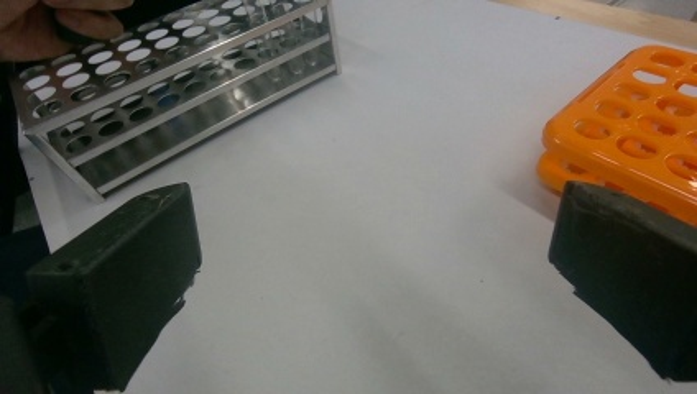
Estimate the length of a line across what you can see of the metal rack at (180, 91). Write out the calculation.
Actual size ≈ 24.0 cm
Opposite edges: (35, 144), (332, 30)
Size in the image = √((332 - 35)² + (144 - 30)²) = 318 px
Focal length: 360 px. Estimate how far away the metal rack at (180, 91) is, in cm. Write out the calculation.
Depth = focal length × actual size / size in the image = 360 × 24.0 / 318 = 27.2 cm
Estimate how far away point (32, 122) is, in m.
0.23
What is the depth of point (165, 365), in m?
0.19
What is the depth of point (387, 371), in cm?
17.2
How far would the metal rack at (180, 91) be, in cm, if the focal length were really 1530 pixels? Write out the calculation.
Depth = focal length × actual size / size in the image = 1530 × 24.0 / 318 = 115.5 cm
